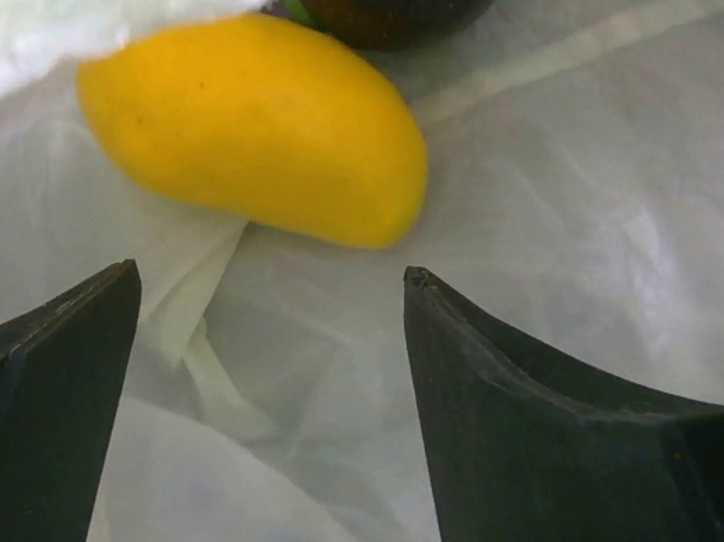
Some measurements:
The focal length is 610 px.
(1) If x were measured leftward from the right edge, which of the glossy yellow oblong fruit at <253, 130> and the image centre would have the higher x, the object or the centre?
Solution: the object
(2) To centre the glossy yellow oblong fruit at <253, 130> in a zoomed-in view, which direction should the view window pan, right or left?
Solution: left
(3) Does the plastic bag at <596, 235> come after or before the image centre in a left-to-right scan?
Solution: after
